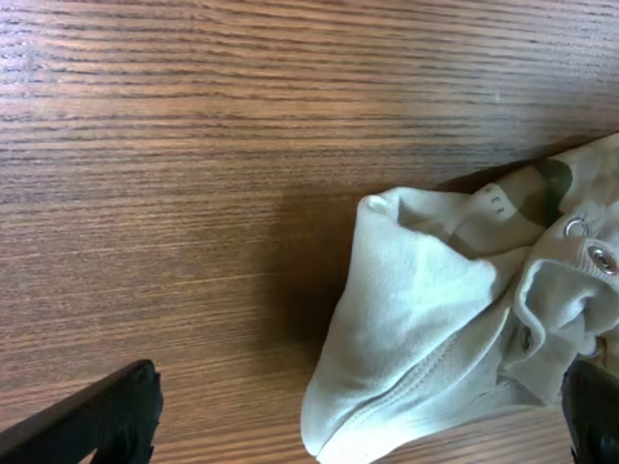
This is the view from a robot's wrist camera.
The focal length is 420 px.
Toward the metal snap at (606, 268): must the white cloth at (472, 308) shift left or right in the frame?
right
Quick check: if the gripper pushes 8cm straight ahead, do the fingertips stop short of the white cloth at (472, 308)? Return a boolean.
false
